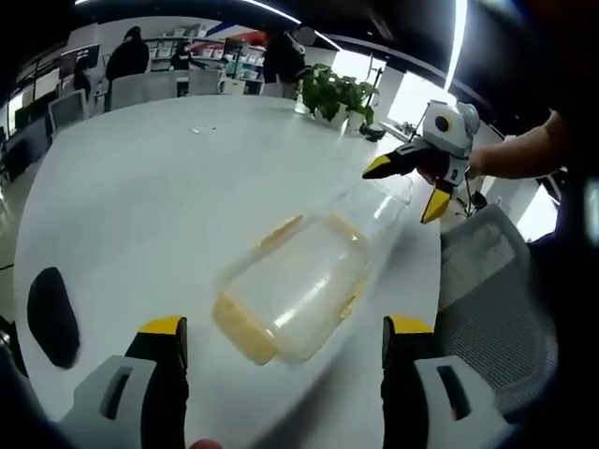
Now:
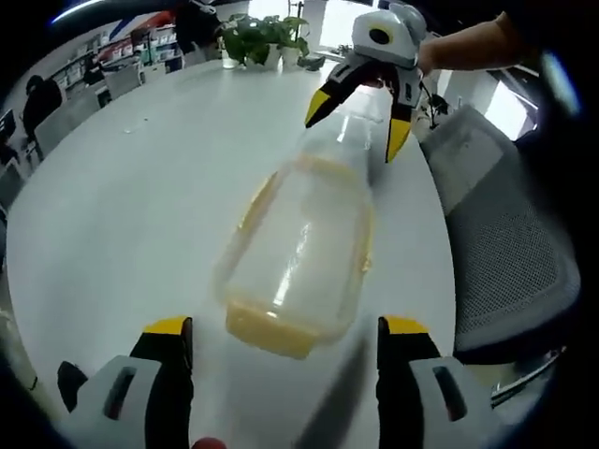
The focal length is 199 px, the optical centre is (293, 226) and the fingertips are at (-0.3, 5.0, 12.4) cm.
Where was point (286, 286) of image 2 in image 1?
[274, 305]
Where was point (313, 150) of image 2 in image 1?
[343, 212]
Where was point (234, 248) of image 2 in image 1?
[246, 260]
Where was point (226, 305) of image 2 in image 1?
[218, 295]
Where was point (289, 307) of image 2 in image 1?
[269, 320]
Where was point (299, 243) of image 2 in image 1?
[298, 280]
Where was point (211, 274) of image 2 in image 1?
[217, 275]
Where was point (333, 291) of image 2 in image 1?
[310, 324]
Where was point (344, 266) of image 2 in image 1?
[328, 308]
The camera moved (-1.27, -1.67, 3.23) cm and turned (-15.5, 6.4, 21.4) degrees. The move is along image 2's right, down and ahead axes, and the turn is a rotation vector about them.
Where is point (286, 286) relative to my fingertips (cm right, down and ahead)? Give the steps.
Match in image 1: (274, 305)
Lens distortion: too large to triangulate
Depth ~ 14.9 cm
Right of the camera ~ -0.5 cm
Down from the camera ~ 4.7 cm
Offset = (right, down, depth) - fingertips = (-0.5, 4.7, 14.9) - (-0.3, 5.0, 12.4) = (-0.2, -0.3, 2.5) cm
Would closing now pinch that exact spot? no
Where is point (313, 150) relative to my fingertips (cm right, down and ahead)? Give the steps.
Match in image 1: (343, 212)
Lens distortion: small
Corrected for the turn = (343, 212) rotated by (15.5, -6.4, -21.4) degrees = (304, 143)
Disparity in x = 304 - 313 = -9 px, too small to triangulate
Depth ~ 26.6 cm
Right of the camera ~ 2.8 cm
Down from the camera ~ -10.8 cm
Offset = (right, down, depth) - fingertips = (2.8, -10.8, 26.6) - (-0.3, 5.0, 12.4) = (3.1, -15.8, 14.2) cm
Would closing now pinch that exact spot? no
